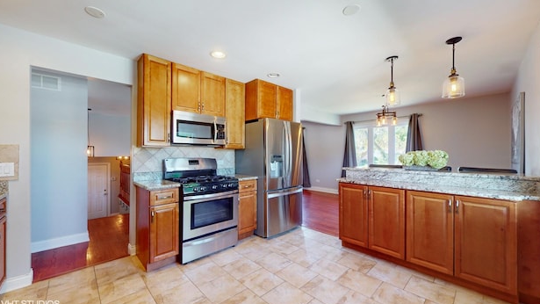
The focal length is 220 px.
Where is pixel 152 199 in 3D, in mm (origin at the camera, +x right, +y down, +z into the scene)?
(-1252, 509, 2398)

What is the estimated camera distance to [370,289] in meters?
2.12

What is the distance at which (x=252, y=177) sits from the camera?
3420 millimetres

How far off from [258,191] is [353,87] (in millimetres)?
2538

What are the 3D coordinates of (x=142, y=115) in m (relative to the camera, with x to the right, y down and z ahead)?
(-1.51, -0.43, 2.66)

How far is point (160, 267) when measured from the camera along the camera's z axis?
2.53 metres

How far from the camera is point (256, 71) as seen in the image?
3.24 meters

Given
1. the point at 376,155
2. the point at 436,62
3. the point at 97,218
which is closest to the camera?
the point at 436,62

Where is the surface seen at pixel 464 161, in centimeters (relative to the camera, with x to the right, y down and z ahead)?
(440, 21, 506)

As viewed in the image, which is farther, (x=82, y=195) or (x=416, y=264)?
(x=82, y=195)

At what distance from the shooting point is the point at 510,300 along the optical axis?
6.26 feet

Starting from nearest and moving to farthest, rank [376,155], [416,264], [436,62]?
[416,264]
[436,62]
[376,155]

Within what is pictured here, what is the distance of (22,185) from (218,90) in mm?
2343

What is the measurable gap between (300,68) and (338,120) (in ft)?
14.2

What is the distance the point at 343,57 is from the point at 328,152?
490cm

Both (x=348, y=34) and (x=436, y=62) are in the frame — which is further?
(x=436, y=62)

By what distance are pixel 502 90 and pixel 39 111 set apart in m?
7.68

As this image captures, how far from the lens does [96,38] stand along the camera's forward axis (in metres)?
2.27

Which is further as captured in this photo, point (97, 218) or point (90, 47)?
point (97, 218)

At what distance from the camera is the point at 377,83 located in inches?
150

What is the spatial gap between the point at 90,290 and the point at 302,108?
200 inches

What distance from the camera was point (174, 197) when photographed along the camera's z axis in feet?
8.37

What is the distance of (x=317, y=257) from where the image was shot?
2.76 metres
